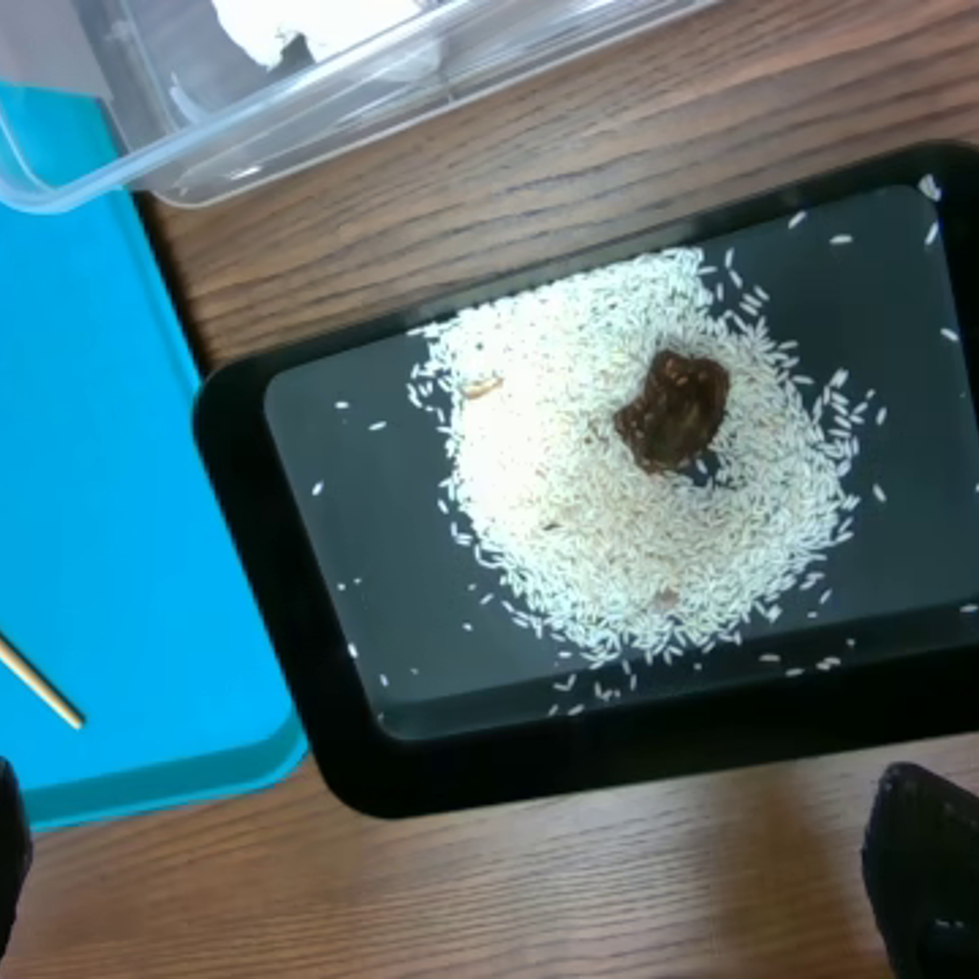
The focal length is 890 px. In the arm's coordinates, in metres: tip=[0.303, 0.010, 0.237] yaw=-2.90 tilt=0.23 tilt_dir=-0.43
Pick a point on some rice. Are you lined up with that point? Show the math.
Rice: pixel (602, 534)
Spot straight below the gripper: (566, 400)
Gap right in the image ≈ 0.016 m
Gap up in the image ≈ -0.050 m
Image right, in the arm's axes = (cos(yaw), sin(yaw)) = (cos(-2.90), sin(-2.90)) = (-0.971, -0.239)
Image up, in the arm's axes = (-sin(yaw), cos(yaw)) = (0.239, -0.971)
Move = gap right × image right + gap up × image up = 0.016 × (-0.971, -0.239) + (-0.050) × (0.239, -0.971) = (-0.027, 0.045) m
Target = tip + move = (0.303, 0.010) + (-0.027, 0.045) = (0.276, 0.055) m
Length of the move = √((-0.027)² + 0.045²) = 0.052 m
Lined up (within 0.02 m)? 0.052 ≥ 0.02, so no
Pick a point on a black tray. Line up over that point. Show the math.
Black tray: pixel (953, 615)
Spot straight below the gripper: (566, 400)
Gap right in the image ≈ 0.143 m
Gap up in the image ≈ -0.073 m
Image right, in the arm's axes = (cos(yaw), sin(yaw)) = (cos(-2.90), sin(-2.90)) = (-0.971, -0.239)
Image up, in the arm's axes = (-sin(yaw), cos(yaw)) = (0.239, -0.971)
Move = gap right × image right + gap up × image up = 0.143 × (-0.971, -0.239) + (-0.073) × (0.239, -0.971) = (-0.156, 0.037) m
Target = tip + move = (0.303, 0.010) + (-0.156, 0.037) = (0.147, 0.047) m
Length of the move = √((-0.156)² + 0.037²) = 0.160 m
Lined up to begin with (within 0.02 m)? 0.160 ≥ 0.02, so no
